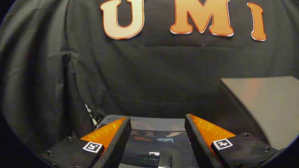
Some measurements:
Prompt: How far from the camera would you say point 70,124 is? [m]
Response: 0.720

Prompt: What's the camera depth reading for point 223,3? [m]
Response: 0.352

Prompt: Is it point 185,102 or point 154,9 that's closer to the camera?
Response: point 154,9

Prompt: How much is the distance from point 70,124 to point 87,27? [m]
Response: 0.864

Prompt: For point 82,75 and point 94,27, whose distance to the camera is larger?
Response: point 82,75

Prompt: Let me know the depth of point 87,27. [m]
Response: 0.598

